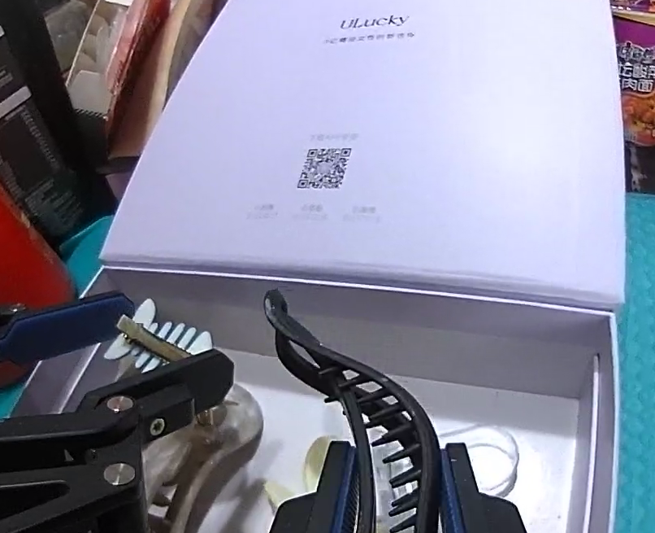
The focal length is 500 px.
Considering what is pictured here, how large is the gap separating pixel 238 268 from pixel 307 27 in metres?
0.14

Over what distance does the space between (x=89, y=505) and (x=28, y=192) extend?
294mm

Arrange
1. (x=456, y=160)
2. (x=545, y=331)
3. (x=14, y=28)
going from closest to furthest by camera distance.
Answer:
1. (x=545, y=331)
2. (x=456, y=160)
3. (x=14, y=28)

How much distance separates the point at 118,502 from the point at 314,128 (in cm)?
16.1

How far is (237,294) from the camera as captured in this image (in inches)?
7.91

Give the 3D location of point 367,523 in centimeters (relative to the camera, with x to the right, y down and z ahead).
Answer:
(0.7, 5.1, 9.1)

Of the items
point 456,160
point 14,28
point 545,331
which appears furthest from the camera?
point 14,28

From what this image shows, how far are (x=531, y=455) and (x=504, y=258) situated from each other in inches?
2.94

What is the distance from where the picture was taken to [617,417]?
11.3 cm

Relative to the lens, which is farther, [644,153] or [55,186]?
[55,186]

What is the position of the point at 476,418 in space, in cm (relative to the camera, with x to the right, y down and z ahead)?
(5.7, 5.8, 17.9)

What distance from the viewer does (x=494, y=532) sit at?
7.5cm

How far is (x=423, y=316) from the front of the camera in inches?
6.64

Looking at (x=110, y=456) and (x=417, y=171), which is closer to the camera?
(x=110, y=456)

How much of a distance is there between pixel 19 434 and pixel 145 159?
17.5 cm

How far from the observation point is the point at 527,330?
0.15m

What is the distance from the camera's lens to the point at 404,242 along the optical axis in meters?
0.17

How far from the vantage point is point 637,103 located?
0.858ft

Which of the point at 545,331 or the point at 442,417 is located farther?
the point at 442,417

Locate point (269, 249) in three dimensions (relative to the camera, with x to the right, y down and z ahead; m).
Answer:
(-0.022, -0.007, 0.187)

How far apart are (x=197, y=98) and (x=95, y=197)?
0.479ft

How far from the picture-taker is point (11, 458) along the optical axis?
0.09 metres

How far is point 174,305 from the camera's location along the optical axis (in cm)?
22.7
